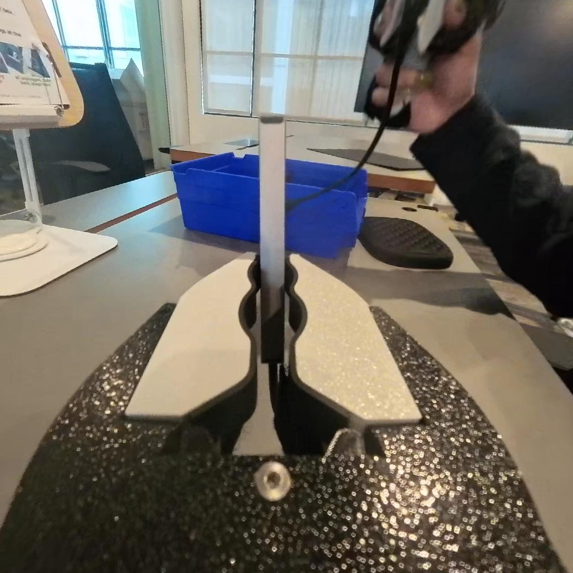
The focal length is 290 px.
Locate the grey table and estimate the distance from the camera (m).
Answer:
(34, 325), 0.259 m

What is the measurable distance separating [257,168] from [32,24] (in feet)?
1.26

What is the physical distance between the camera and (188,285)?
13.49 inches

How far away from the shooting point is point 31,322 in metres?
0.26

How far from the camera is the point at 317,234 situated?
1.419 ft

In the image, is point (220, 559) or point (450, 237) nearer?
point (220, 559)

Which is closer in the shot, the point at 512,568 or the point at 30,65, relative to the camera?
the point at 512,568

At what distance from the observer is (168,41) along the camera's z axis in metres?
3.37

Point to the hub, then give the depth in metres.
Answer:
(272, 215), 0.115 metres

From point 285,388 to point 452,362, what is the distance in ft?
0.55

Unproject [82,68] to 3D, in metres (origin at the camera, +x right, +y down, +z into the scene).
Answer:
(-0.795, -0.852, 1.067)

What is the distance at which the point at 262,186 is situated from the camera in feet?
0.37

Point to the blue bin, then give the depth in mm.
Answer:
[223,200], 440 mm

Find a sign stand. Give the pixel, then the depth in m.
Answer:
[15,260], 0.342 m

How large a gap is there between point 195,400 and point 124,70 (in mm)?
4584

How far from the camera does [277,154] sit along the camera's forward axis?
0.11 meters

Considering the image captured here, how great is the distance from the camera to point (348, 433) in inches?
2.44

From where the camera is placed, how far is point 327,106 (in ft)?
12.22

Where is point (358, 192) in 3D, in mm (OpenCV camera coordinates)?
(127, -171, 528)

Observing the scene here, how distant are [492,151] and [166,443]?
38.9cm

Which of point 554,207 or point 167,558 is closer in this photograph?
point 167,558

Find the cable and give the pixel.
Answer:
[384,119]
